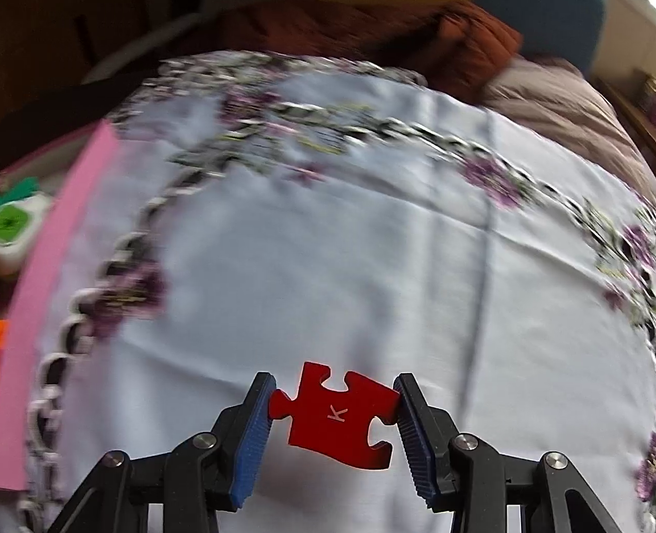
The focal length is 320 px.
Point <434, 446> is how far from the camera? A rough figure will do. Approximately 7 cm
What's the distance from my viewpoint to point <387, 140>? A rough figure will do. Approximately 25 cm
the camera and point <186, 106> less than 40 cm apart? Yep
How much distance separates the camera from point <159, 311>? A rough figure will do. Approximately 15 cm
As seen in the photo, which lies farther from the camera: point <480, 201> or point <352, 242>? Point <480, 201>
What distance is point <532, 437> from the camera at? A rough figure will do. Approximately 13 cm
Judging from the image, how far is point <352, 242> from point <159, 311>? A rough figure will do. Approximately 12 cm
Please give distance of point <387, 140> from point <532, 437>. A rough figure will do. Approximately 24 cm
